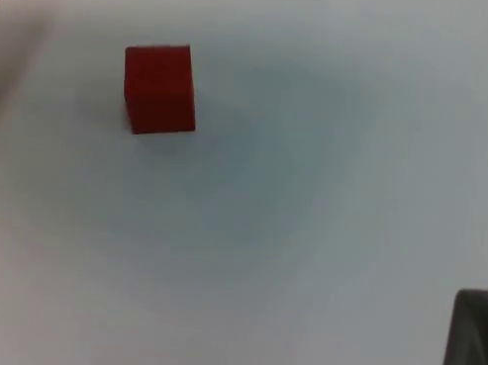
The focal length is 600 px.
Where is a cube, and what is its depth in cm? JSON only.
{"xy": [159, 88], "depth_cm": 43.6}
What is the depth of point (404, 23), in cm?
56.4
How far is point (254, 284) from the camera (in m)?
0.404
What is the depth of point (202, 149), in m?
0.467
